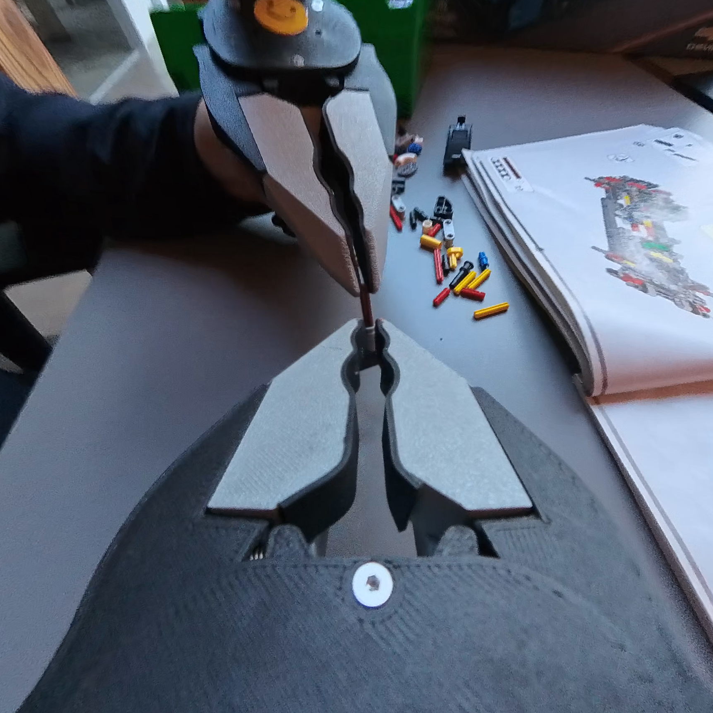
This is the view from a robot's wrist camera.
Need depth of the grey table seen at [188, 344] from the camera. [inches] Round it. 9
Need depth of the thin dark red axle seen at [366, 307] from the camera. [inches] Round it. 6
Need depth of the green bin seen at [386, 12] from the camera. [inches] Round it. 12
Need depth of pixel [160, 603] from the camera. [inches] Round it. 2
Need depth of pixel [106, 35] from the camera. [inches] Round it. 134
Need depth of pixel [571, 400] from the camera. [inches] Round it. 7
